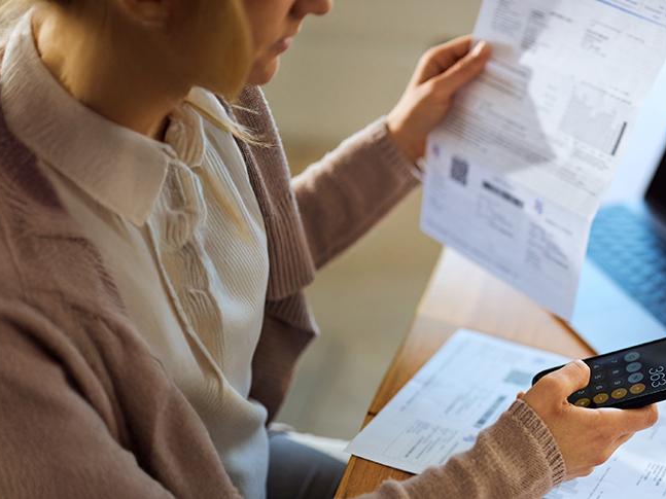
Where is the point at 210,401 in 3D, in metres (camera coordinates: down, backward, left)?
(0.12, -1.00, 0.10)

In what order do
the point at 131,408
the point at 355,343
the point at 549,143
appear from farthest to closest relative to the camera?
1. the point at 355,343
2. the point at 549,143
3. the point at 131,408

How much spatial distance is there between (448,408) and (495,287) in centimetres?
24

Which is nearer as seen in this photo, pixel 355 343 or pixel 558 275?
pixel 558 275

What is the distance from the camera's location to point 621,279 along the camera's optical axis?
1.30 metres

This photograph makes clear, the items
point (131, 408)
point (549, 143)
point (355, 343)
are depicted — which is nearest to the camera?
point (131, 408)

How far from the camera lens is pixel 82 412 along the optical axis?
0.81m

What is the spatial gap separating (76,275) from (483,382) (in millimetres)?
433

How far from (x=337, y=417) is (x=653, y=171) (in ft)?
2.49

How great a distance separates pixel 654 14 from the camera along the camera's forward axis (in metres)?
0.98

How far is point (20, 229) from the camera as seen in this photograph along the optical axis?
2.66ft

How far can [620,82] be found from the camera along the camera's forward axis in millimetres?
1011

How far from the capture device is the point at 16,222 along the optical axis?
812 mm

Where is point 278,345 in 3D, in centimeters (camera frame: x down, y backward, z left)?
(10, -125, 5)

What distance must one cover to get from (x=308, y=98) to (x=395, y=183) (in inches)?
49.7

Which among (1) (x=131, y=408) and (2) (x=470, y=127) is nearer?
(1) (x=131, y=408)

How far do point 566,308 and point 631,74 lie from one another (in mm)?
253

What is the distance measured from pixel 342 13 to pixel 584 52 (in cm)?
148

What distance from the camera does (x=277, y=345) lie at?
125 centimetres

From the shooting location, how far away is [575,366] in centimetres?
93

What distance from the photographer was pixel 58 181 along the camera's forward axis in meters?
0.84

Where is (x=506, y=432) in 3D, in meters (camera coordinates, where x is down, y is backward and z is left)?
(0.14, -0.90, -0.13)

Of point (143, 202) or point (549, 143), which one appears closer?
point (143, 202)
